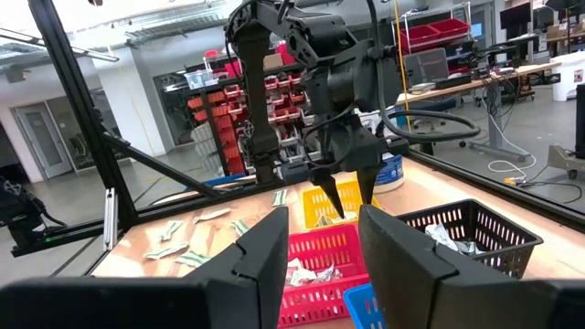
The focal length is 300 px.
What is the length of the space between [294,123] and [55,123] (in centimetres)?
411.1

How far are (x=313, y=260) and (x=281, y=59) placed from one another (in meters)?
2.030

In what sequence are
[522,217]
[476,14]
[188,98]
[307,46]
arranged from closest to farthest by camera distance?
[307,46] < [522,217] < [188,98] < [476,14]

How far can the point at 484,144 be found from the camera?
9.298 feet

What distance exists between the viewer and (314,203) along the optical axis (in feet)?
1.742

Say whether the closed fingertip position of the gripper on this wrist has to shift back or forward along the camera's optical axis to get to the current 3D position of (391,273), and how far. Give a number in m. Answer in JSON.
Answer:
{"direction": "back", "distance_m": 0.032}

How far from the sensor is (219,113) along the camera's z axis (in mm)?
2576

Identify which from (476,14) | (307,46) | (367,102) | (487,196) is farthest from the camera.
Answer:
(476,14)

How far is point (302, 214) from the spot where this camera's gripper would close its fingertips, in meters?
0.485

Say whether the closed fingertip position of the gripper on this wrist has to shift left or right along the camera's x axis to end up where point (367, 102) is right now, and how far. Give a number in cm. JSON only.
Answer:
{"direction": "right", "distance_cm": 7.0}

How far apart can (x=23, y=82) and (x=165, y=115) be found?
194.0 cm

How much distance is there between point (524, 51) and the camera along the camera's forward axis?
391.3 cm

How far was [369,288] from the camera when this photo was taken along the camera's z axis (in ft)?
0.888

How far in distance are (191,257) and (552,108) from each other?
4.574m

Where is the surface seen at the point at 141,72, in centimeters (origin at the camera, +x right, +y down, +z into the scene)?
(-228.7, -141.2, 442.4)

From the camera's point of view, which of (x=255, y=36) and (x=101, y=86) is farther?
(x=101, y=86)

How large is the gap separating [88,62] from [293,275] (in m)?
5.056

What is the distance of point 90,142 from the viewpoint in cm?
67.7

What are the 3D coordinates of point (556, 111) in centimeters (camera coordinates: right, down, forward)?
(307.1, -65.2, 343.8)

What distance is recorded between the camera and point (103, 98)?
14.221 feet

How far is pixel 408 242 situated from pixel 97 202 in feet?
12.504

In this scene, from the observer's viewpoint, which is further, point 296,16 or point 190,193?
point 190,193

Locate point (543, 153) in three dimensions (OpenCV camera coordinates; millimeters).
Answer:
(2075, -114, 2442)

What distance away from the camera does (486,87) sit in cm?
249.9

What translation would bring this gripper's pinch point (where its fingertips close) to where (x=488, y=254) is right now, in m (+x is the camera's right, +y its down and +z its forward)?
(0.176, 0.065, 0.172)

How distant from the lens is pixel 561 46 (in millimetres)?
4877

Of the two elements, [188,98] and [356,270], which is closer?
[356,270]
